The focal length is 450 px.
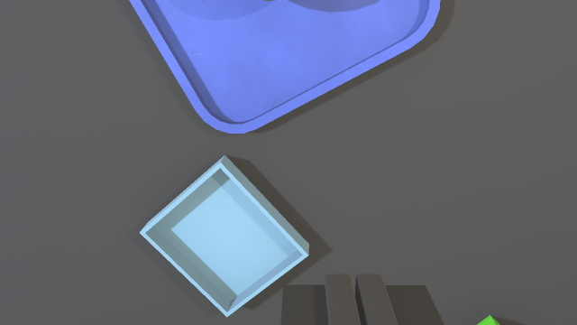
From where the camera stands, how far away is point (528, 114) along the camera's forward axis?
31.5 cm

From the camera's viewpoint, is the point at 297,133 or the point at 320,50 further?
the point at 297,133

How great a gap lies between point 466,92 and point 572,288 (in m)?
0.180

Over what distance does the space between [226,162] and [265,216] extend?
0.052 meters

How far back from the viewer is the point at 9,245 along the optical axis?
1.209 feet

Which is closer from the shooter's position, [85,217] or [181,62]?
[181,62]

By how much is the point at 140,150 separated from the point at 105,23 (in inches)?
3.59

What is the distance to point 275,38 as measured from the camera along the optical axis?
1.004 ft

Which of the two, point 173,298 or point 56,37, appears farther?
point 173,298

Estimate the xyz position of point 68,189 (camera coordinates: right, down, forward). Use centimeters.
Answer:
(-17.0, 2.1, 35.1)

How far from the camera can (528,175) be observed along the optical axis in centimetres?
32.8

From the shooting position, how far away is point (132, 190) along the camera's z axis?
348mm

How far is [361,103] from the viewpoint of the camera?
0.319 m

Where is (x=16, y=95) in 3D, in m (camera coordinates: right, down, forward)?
(-0.198, -0.049, 0.331)

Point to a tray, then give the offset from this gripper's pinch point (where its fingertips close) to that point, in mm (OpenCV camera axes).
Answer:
(225, 237), offset (-61, 29, 266)

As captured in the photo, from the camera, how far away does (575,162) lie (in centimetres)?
32.4

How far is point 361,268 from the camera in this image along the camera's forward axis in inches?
14.09

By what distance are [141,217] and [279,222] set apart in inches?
4.32
